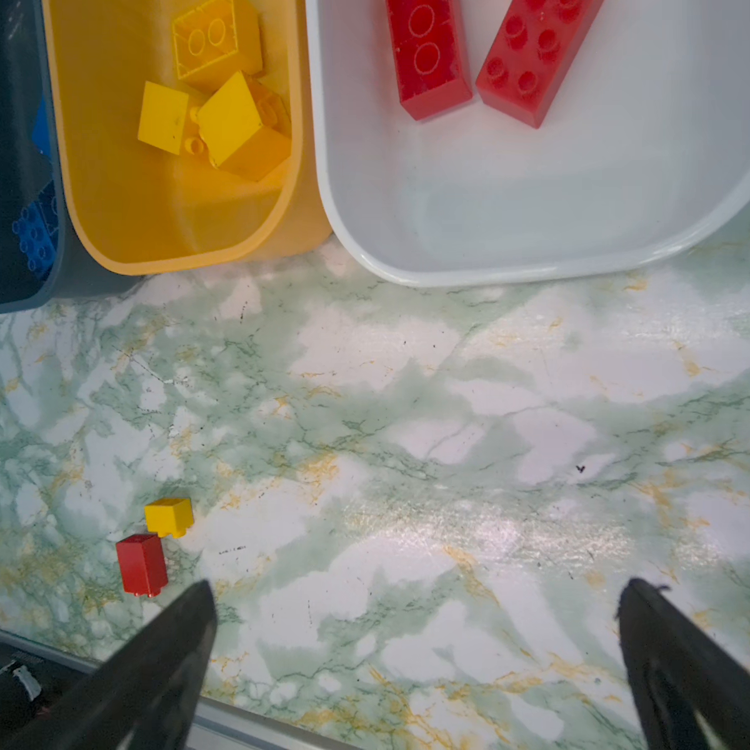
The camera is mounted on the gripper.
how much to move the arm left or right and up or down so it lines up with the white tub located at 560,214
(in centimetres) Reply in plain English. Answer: Move 7.3 centimetres right and 5.8 centimetres up to align with the white tub located at 560,214.
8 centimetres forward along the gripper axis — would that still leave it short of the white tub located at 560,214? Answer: yes
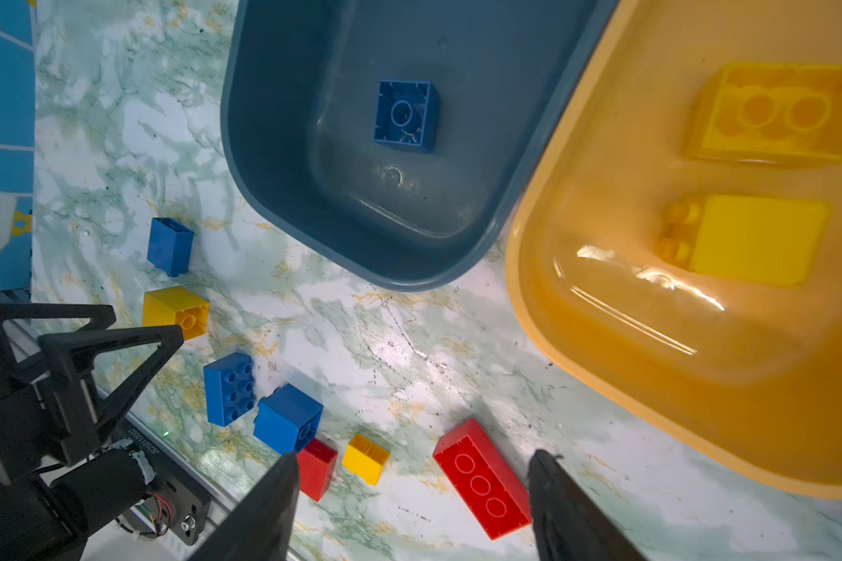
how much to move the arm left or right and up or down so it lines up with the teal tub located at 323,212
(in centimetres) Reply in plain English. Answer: Move 5.3 centimetres left and 3.1 centimetres up to align with the teal tub located at 323,212.
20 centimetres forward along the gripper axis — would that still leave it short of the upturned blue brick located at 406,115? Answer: no
